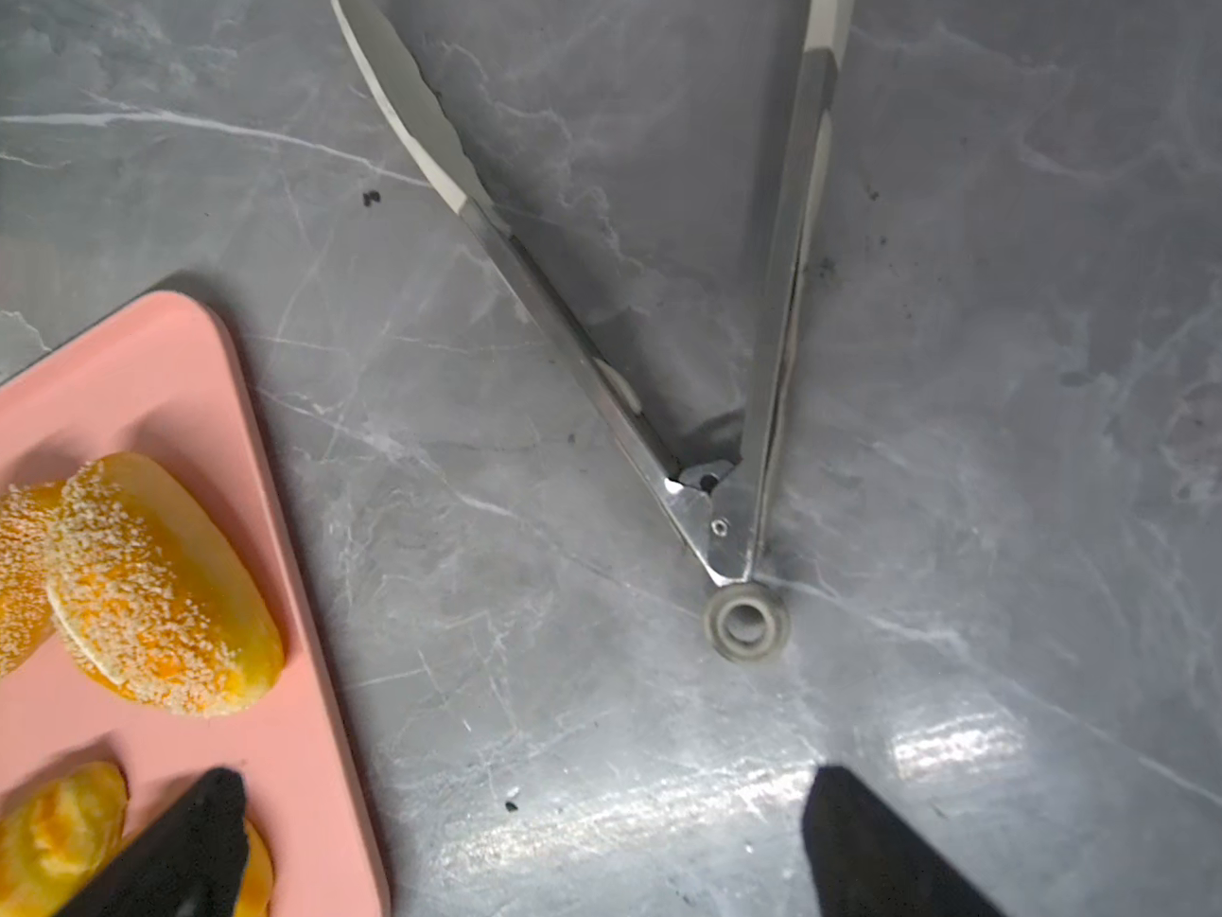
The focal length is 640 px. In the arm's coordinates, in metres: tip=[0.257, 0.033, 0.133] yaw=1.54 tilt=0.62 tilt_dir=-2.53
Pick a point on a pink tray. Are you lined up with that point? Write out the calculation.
Pink tray: pixel (142, 386)
Spot straight below the gripper: (663, 607)
Offset right in the picture: about -0.226 m
Offset up in the picture: about 0.074 m
Picture right, in the arm's axes = (cos(yaw), sin(yaw)) = (cos(1.54), sin(1.54)) = (0.031, 1.000)
Picture up, in the arm's axes = (-sin(yaw), cos(yaw)) = (-1.000, 0.031)
Move = offset right * picture right + offset up * picture up = -0.226 * (0.031, 1.000) + 0.074 * (-1.000, 0.031) = (-0.081, -0.224) m
Target = tip + move = (0.257, 0.033) + (-0.081, -0.224) = (0.176, -0.191) m
Distance to move = sqrt((-0.081)^2 + (-0.224)^2) = 0.238 m
Lined up (within 0.02 m)? 0.238 >= 0.02, so no
